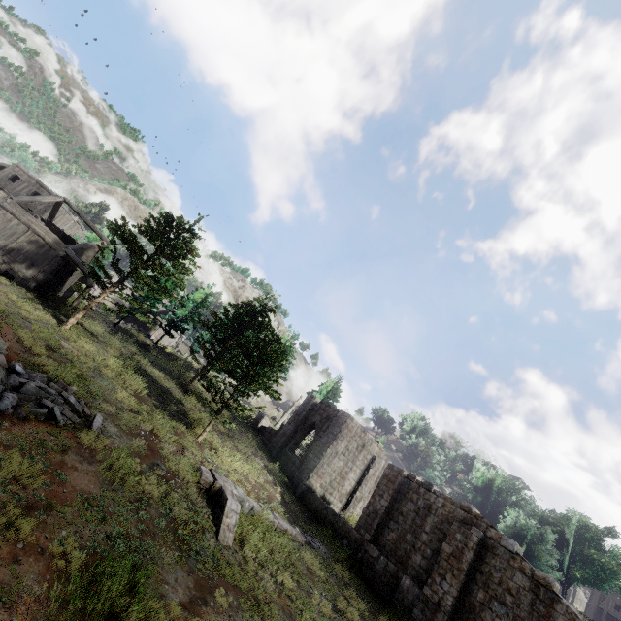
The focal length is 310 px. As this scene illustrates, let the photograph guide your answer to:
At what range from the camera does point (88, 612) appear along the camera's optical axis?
556cm

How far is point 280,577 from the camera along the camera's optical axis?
11055 mm

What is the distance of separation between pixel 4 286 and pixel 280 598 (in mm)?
21346

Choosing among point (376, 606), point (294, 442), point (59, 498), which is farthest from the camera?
point (294, 442)

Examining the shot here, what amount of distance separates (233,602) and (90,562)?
13.7 ft

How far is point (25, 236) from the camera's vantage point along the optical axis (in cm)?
2159

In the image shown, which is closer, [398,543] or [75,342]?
[398,543]

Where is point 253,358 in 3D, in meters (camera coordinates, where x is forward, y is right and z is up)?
(18.64, -3.41, -2.88)

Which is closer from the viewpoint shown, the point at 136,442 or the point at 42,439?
the point at 42,439

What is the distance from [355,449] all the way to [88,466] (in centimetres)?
2000

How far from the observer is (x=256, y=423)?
30.6m

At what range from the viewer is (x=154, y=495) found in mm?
10031

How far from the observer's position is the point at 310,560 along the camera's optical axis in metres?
13.5

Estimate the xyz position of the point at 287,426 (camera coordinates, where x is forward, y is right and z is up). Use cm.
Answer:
(2750, -202, -1027)

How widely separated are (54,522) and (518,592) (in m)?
16.4

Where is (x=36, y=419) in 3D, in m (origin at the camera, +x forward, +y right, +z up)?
(9.59, -8.47, -3.37)

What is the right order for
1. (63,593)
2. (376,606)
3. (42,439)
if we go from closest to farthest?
1. (63,593)
2. (42,439)
3. (376,606)

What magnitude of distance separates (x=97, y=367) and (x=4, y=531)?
1156 centimetres

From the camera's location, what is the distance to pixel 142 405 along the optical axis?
16.7 metres

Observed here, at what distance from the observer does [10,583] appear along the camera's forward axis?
5488 mm

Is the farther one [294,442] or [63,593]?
[294,442]

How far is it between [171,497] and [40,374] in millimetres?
6549

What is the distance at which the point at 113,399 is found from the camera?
1488cm
